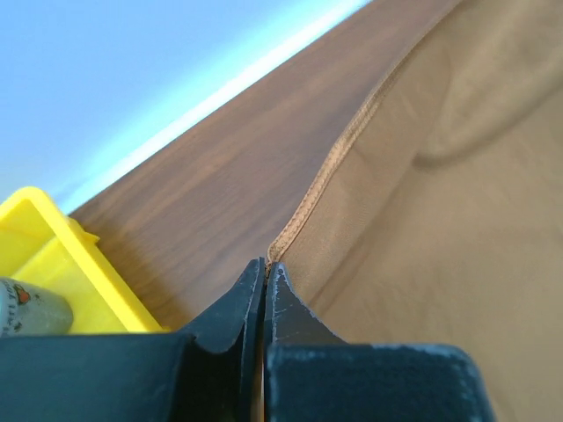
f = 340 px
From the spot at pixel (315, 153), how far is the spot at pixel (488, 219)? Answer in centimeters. 16.7
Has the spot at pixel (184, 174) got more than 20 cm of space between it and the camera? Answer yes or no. Yes
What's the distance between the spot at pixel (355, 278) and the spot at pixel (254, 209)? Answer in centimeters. 11.6
